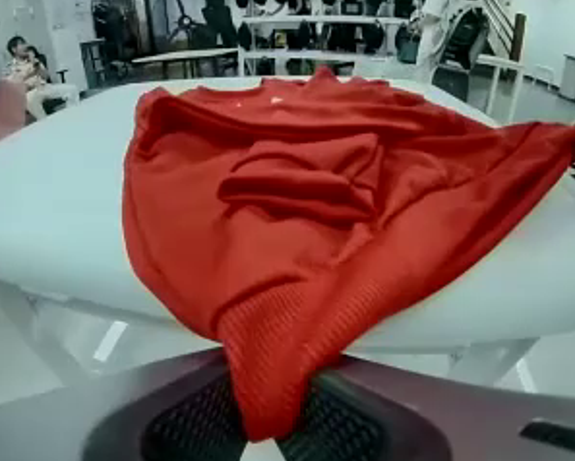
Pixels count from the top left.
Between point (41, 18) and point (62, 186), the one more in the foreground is point (62, 186).
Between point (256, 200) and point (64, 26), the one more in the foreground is point (256, 200).
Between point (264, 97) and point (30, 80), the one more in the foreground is point (264, 97).
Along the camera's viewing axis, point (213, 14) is 3.06m out.
